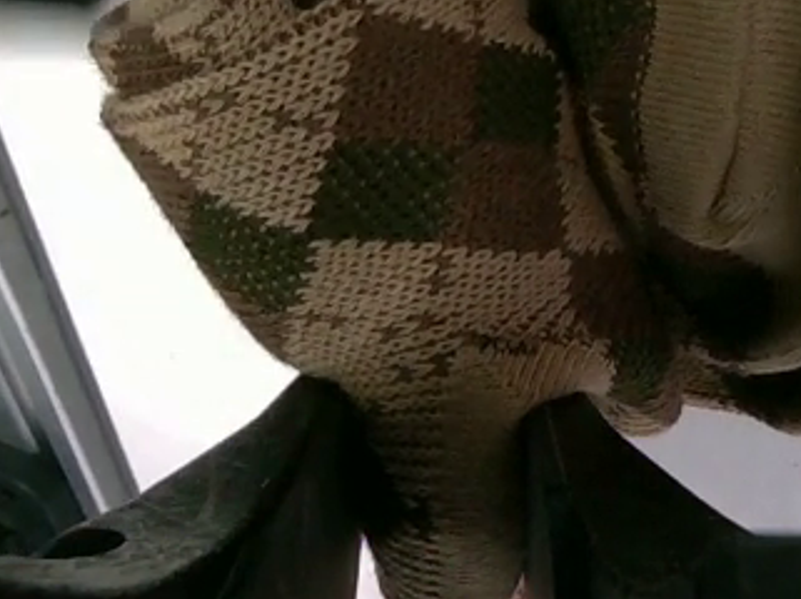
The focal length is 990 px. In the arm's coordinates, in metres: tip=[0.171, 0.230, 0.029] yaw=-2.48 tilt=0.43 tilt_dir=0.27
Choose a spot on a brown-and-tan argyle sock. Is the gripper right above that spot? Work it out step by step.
Brown-and-tan argyle sock: at (627, 101)
Where the gripper would land: (496, 270)
Error right in the image ≈ 0.023 m
Error up in the image ≈ 0.051 m
Image right, in the arm's axes = (cos(yaw), sin(yaw)) = (cos(-2.48), sin(-2.48)) = (-0.789, -0.614)
Image up, in the arm's axes = (-sin(yaw), cos(yaw)) = (0.614, -0.789)
Move = error right × image right + error up × image up = 0.023 × (-0.789, -0.614) + 0.051 × (0.614, -0.789) = (0.013, -0.054) m
Target = tip + move = (0.171, 0.230) + (0.013, -0.054) = (0.184, 0.176) m
Length of the move = √(0.013² + (-0.054)²) = 0.056 m
Lined up (within 0.02 m)? 0.056 ≥ 0.02, so no
